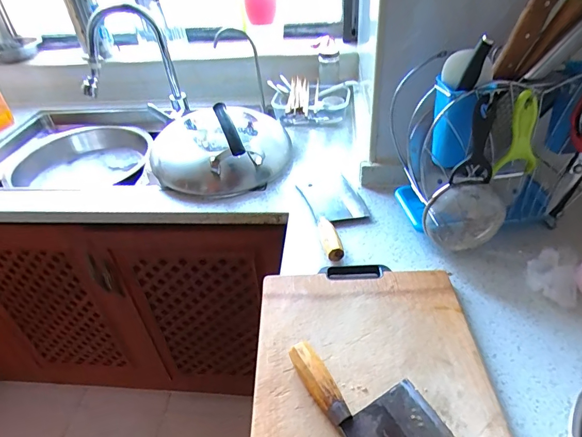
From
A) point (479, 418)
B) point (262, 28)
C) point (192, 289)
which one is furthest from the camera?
point (262, 28)

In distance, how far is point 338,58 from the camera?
1127 millimetres

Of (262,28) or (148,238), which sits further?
(262,28)

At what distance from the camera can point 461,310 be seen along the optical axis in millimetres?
557

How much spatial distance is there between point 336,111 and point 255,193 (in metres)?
0.375

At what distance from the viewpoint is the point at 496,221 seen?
621 mm

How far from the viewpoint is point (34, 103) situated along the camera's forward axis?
120.1cm

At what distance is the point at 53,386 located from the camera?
4.459ft

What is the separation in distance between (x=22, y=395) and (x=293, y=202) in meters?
1.234

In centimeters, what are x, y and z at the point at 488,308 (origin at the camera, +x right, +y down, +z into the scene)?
(28.4, 12.9, 58.2)

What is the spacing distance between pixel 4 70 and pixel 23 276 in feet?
1.994

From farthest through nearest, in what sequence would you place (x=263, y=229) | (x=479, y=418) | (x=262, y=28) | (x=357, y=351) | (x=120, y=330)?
(x=262, y=28) > (x=120, y=330) > (x=263, y=229) > (x=357, y=351) > (x=479, y=418)

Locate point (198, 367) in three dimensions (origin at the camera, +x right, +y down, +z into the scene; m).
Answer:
(-0.263, 0.423, 1.150)

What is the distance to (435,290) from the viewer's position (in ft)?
1.920

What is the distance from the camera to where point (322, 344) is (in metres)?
0.525

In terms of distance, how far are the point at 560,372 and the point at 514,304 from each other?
0.107 meters

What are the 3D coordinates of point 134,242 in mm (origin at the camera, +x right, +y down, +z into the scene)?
(-329, 50, 850)

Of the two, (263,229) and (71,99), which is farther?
(71,99)

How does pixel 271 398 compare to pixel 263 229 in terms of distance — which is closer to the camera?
pixel 271 398

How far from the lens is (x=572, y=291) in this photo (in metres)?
0.564

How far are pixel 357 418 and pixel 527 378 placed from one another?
22.7 cm

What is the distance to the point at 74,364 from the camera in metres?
1.237

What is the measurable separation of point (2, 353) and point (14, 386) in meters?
0.239
